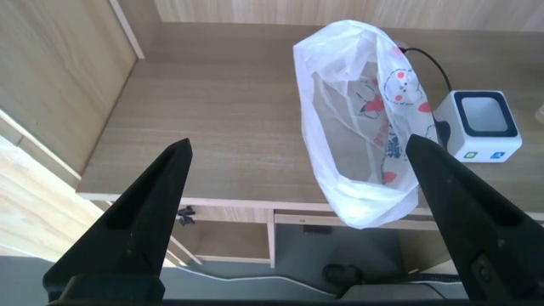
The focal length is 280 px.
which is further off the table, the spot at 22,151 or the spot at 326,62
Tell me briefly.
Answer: The spot at 22,151 is higher.
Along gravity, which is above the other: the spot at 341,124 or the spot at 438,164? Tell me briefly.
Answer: The spot at 438,164 is higher.
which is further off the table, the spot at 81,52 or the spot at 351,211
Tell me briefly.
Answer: It's the spot at 81,52.
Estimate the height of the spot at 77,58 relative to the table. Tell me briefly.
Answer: Its height is 12cm.
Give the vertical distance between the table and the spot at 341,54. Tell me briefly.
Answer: Its height is 7cm.
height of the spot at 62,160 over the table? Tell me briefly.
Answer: It's 4cm up.
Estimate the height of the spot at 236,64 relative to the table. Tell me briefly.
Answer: It's 0cm up.
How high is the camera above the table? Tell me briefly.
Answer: It's 41cm up.
